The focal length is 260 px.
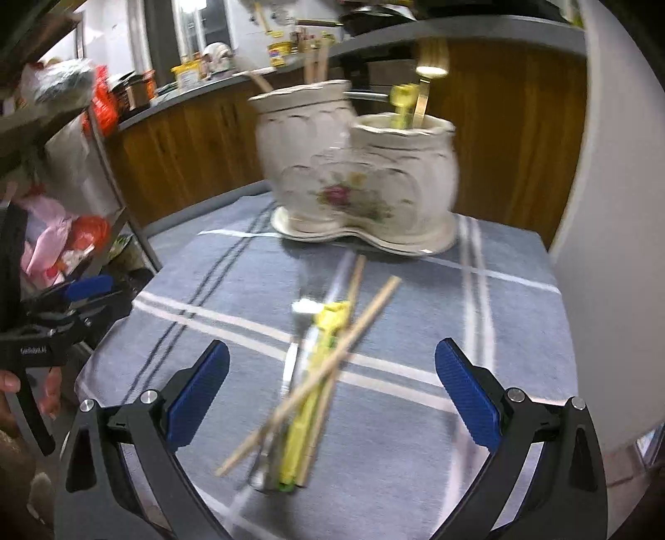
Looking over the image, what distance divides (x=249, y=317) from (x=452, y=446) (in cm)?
17.6

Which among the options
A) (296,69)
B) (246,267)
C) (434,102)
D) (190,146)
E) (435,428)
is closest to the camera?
(435,428)

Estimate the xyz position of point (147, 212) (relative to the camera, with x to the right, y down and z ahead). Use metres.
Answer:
(-1.146, -0.377, 1.281)

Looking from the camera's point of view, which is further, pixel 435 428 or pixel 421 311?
pixel 421 311

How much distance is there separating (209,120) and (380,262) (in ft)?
4.665

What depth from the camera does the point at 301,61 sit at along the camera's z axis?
889 mm

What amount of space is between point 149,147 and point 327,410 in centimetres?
158.5

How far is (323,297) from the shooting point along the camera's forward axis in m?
0.208

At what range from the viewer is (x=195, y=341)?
18.6 cm

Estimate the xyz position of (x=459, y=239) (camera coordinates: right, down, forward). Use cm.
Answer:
(13.3, -3.4, 23.8)

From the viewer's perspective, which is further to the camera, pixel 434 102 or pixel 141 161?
pixel 141 161

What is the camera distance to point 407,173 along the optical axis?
161 mm

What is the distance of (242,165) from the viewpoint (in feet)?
4.540

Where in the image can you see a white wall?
(603,208)

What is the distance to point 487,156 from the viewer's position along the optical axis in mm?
367

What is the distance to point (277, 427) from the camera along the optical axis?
0.435 feet

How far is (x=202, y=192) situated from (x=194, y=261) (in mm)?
1365

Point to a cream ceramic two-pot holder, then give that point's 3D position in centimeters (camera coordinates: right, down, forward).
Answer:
(356, 179), at (2.0, -7.0, 18.3)

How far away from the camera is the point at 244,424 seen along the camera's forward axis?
0.440 feet
